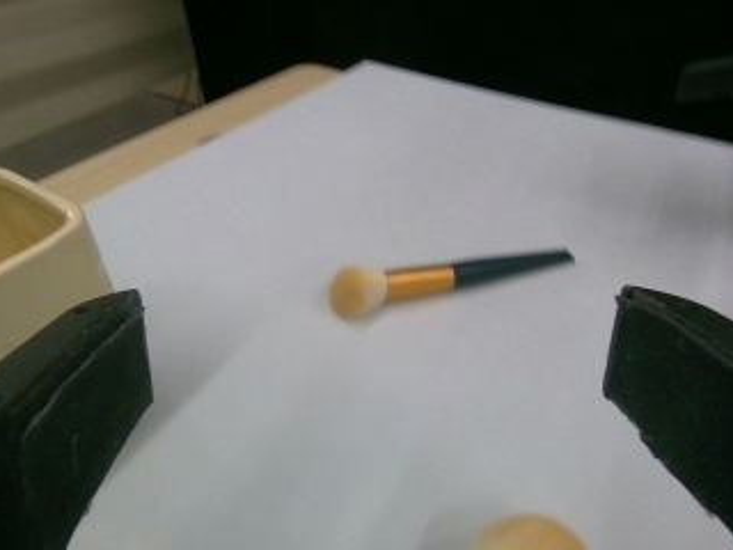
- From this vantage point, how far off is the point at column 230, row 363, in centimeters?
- About 27.1 cm from the camera.
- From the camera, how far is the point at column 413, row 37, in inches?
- Somewhere near 47.0 in.
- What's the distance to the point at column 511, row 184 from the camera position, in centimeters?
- I'd estimate 43.2 cm.
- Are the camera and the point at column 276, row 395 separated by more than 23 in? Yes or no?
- no
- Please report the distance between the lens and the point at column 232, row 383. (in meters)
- It's 0.261 m away.
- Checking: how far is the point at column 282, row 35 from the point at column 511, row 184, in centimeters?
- It comes to 119.6 cm.
